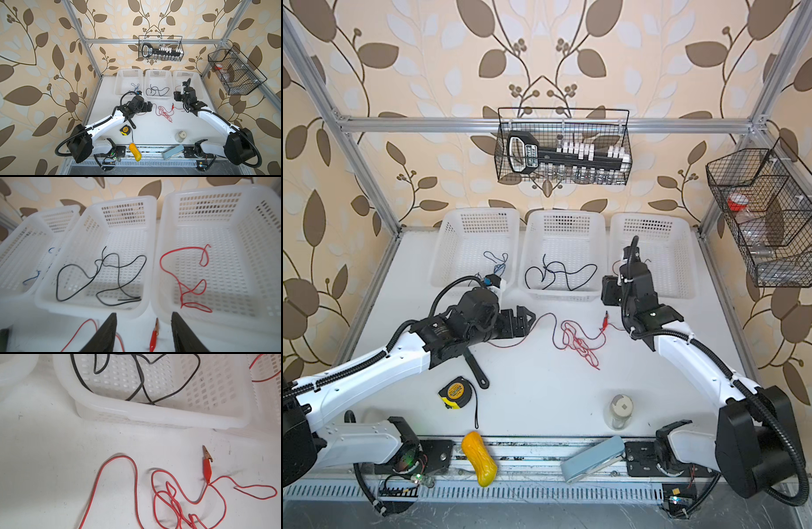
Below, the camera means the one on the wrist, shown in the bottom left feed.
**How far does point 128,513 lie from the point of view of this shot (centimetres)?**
25.1 centimeters.

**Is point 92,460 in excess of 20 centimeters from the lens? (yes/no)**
Yes.

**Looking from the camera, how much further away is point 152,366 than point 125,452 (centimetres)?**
Point 152,366 sits 7.5 centimeters further back.

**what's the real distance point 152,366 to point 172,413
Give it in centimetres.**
Straight line: 17.9 centimeters.

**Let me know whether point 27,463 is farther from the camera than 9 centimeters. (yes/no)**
Yes.

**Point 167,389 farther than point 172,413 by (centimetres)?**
My estimate is 15.4 centimeters.

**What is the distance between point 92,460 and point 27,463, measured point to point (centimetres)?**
That's roughly 7.6 centimeters.

